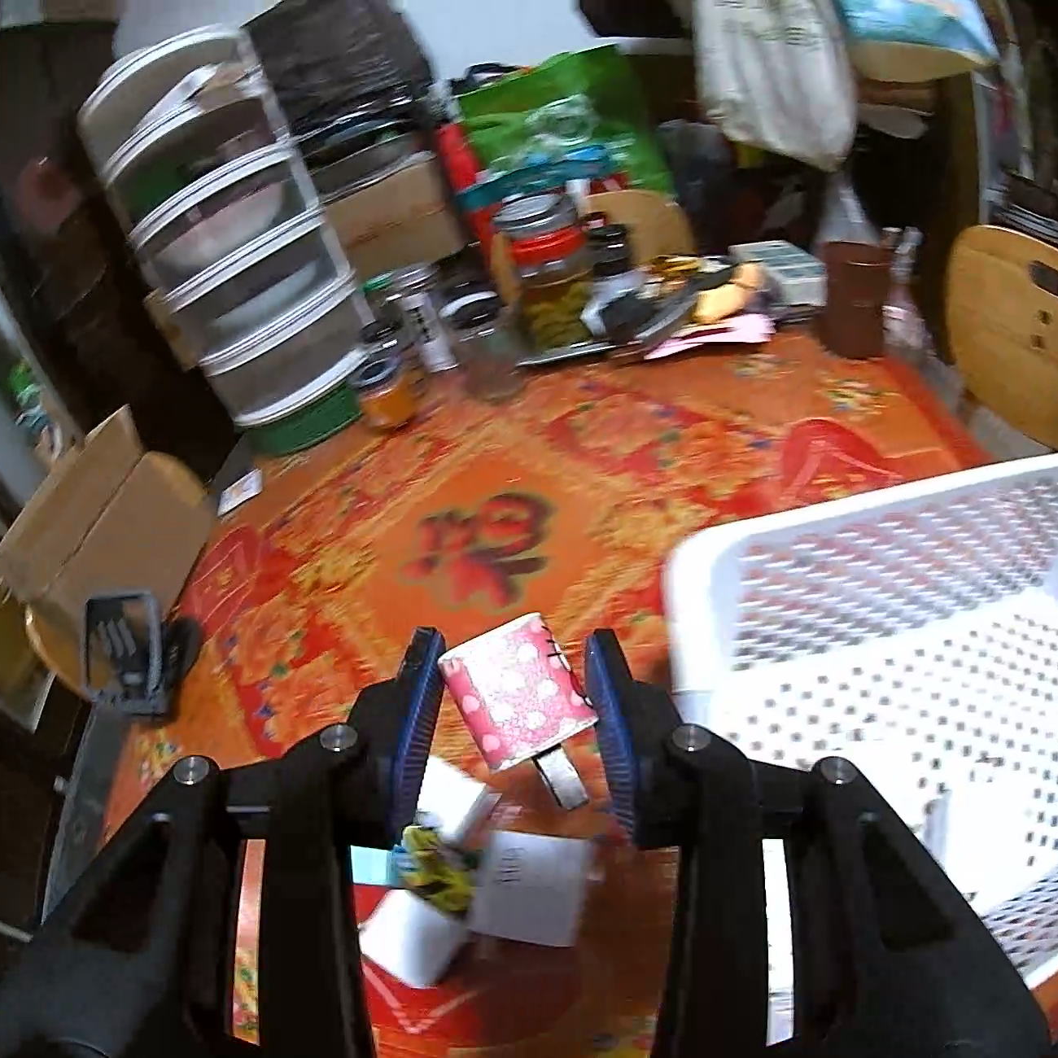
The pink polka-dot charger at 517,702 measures 2.7 centimetres across.
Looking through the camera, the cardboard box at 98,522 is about 38.6 centimetres away.
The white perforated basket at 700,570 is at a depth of 18.1 centimetres.
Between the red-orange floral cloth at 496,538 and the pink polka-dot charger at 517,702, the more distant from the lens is the red-orange floral cloth.
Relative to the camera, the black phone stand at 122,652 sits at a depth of 35.4 centimetres.
